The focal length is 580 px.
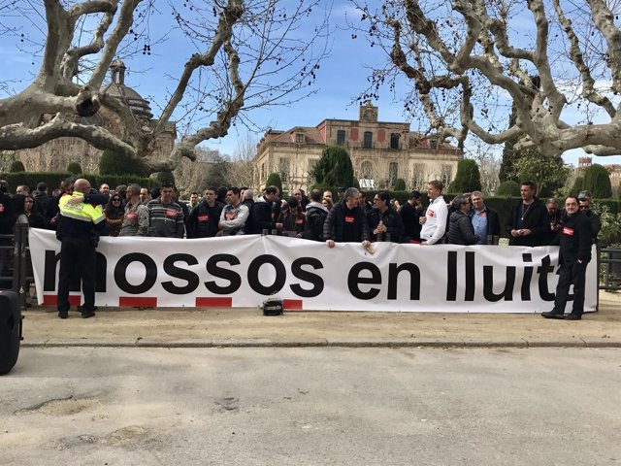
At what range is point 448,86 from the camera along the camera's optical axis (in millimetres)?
12023

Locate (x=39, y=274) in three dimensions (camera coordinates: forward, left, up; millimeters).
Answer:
(8641, 4056, -617)

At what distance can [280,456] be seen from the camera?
389 centimetres

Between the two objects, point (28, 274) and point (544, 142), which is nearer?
point (28, 274)

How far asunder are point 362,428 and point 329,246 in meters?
4.75

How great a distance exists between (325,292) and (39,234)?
4.41m

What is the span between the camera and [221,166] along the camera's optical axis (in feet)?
262

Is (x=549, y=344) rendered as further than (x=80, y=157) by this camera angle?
No

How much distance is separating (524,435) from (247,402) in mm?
2242

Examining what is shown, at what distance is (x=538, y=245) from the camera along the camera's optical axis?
9.69 meters

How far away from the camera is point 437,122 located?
14.7m

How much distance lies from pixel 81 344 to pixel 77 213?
216 centimetres

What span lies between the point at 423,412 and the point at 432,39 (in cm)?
845

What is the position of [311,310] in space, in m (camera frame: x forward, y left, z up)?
(9.00, -0.02, -1.20)

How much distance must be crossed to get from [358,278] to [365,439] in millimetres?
4925

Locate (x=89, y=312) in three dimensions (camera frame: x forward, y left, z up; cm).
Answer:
(823, 315, -113)

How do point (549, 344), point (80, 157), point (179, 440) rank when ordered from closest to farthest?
point (179, 440)
point (549, 344)
point (80, 157)

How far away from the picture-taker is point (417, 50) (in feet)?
40.7

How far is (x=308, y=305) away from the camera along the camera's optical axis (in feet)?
29.5

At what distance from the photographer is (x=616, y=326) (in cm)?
841

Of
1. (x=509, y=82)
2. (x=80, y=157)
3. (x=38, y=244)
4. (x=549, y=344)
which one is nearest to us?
(x=549, y=344)

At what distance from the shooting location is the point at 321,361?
637cm

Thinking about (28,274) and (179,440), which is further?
(28,274)
